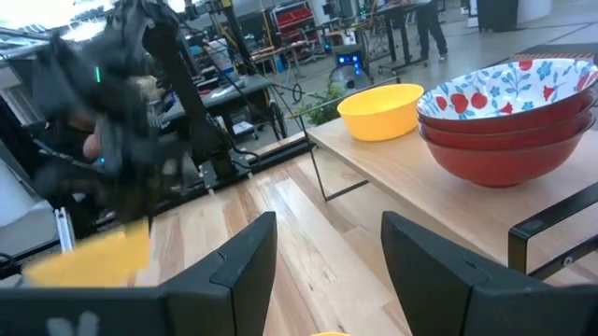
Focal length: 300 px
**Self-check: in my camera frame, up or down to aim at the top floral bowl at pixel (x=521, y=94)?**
Go up to aim at the top floral bowl at pixel (x=521, y=94).

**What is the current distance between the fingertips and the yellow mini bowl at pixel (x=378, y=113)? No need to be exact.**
It measures 30 centimeters.

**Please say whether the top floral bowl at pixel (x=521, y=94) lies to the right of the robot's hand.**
yes

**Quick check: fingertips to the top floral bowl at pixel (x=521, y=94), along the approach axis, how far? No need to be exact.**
Something like 18 centimeters.

